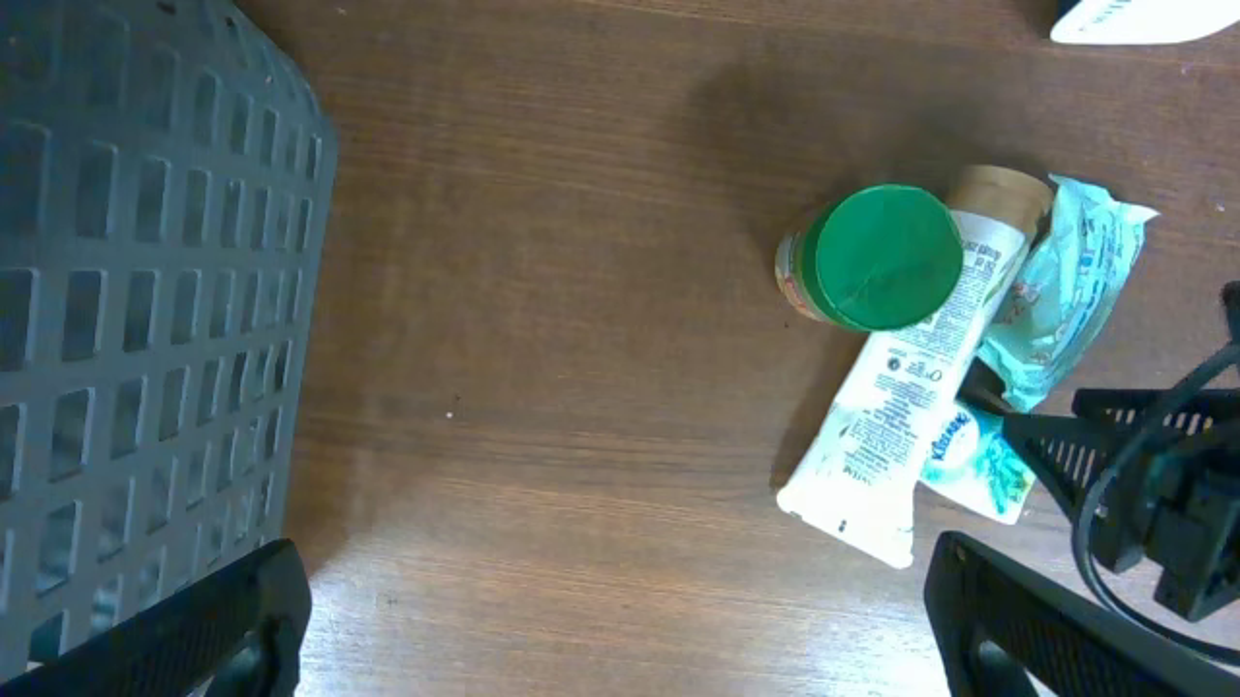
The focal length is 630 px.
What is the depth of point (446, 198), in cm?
36.1
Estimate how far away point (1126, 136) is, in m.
0.35
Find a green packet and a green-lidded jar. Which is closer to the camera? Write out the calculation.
Green packet: at (975, 473), depth ≈ 33.8 cm
Green-lidded jar: at (867, 268), depth ≈ 27.8 cm
Depths: 27.8 < 33.8
Answer: green-lidded jar
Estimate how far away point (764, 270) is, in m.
0.36
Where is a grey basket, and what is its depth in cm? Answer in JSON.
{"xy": [169, 136], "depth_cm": 20.2}
